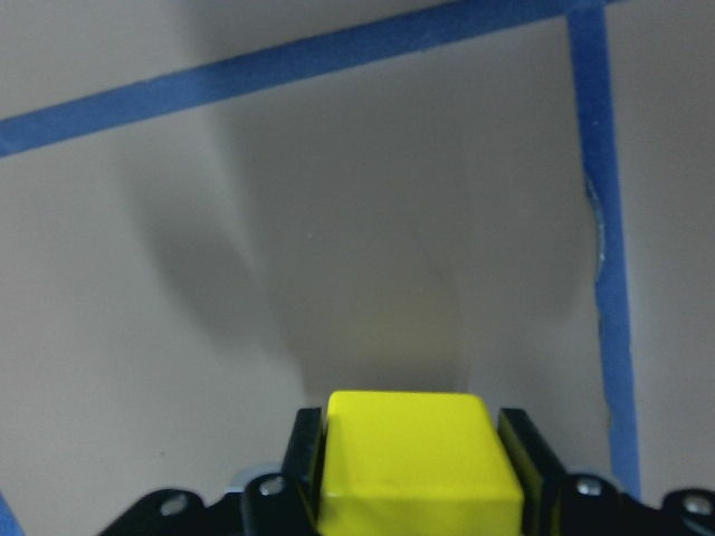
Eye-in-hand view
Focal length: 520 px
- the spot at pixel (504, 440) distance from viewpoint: 0.14 metres.
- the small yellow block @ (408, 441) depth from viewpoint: 0.14 metres.
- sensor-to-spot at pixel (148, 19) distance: 0.15 metres.
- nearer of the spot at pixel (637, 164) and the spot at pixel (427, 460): The spot at pixel (427, 460).
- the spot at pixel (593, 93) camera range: 0.15 metres.
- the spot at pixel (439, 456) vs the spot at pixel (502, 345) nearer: The spot at pixel (439, 456).
